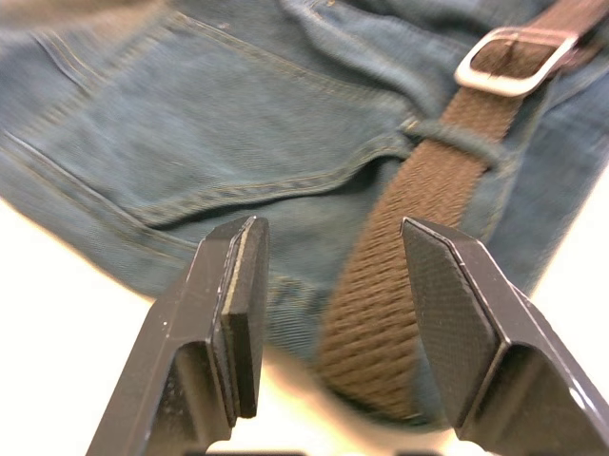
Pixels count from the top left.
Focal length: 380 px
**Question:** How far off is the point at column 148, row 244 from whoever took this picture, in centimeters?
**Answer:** approx. 16.3 centimeters

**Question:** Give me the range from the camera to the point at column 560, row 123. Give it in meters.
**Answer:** approx. 0.174 meters

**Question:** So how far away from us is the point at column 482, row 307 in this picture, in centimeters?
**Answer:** approx. 6.4 centimeters

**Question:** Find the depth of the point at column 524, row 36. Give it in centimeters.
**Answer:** approx. 18.6 centimeters

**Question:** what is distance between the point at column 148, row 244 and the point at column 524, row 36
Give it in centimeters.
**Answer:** approx. 20.9 centimeters

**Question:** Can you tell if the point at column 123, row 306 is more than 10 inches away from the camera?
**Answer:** no

